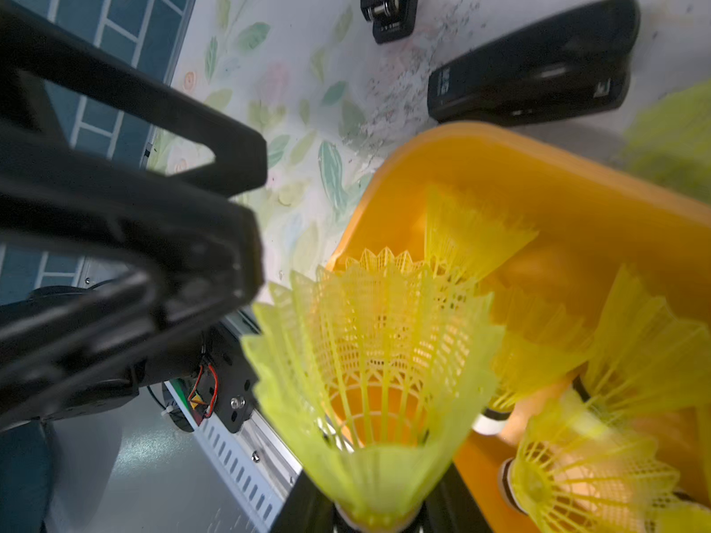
What is the depth value of pixel [476, 143], in centimetres?
The camera is 13.8 cm from pixel [476, 143].
What is the depth value of pixel [496, 441], in centimetres?
The camera is 17.3 cm from pixel [496, 441].
What is the depth value of pixel [677, 112], in centimetres?
The camera is 15.0 cm from pixel [677, 112].
What is the depth value of pixel [430, 503], in centimetres?
The camera is 6.6 cm from pixel [430, 503].
What is the depth value of pixel [340, 499], in centimetres?
The camera is 6.2 cm from pixel [340, 499].
What is the depth value of pixel [689, 256], in centimetres?
The camera is 11.4 cm from pixel [689, 256].
how far apart pixel [689, 256] and pixel [496, 441]
In centimetres, please.
Around 12.7 cm, point to point.
Next, the distance between pixel [430, 503] and pixel [340, 499]. In centimetres, please.
That's roughly 2.1 cm.
